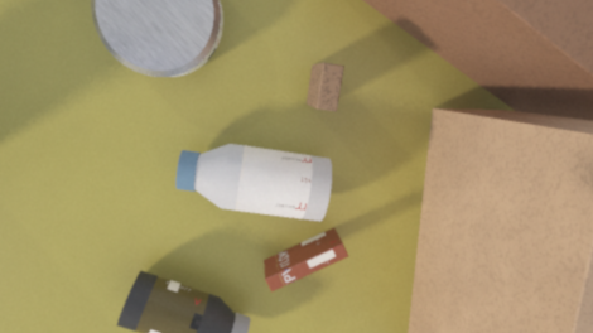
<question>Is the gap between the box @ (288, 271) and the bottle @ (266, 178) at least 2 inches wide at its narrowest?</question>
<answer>no</answer>
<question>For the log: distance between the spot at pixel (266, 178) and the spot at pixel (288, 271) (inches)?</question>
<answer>3 inches</answer>
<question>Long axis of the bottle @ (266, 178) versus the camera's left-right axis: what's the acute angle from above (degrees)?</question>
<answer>10°</answer>
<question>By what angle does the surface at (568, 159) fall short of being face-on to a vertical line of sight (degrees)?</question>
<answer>90°</answer>
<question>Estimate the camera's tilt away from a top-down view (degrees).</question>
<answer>13°</answer>
